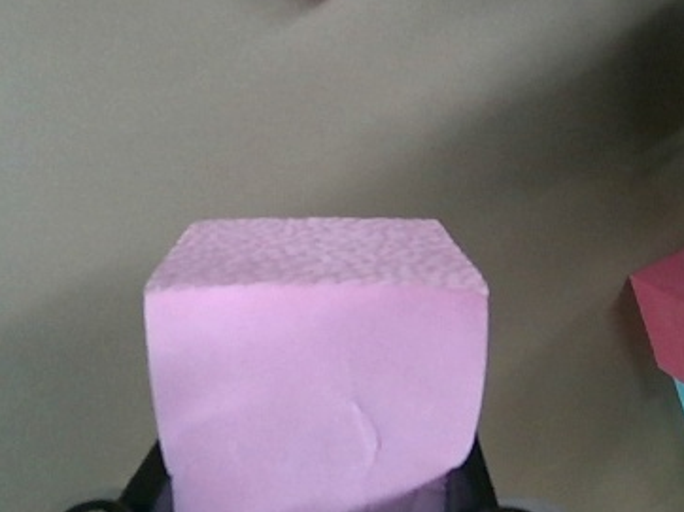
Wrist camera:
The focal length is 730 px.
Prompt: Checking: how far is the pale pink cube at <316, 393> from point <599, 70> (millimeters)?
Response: Approximately 294 millimeters.

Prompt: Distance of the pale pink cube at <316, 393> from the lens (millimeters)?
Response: Approximately 128 millimeters.

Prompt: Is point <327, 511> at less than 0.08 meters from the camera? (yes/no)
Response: No.

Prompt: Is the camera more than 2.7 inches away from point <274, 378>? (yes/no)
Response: Yes.

